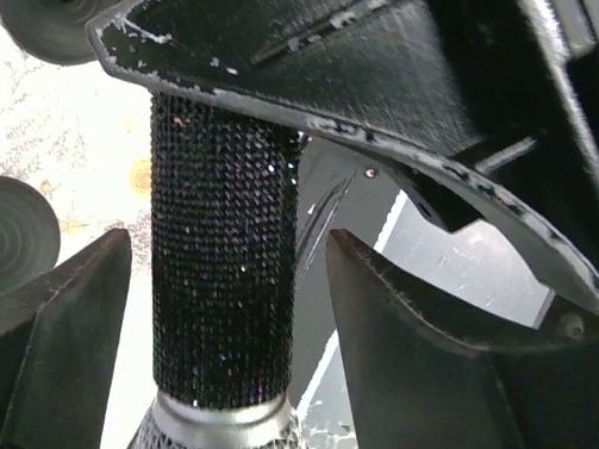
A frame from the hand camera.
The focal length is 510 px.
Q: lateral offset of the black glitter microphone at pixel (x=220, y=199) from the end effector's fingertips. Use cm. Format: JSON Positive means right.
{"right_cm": -0.2}
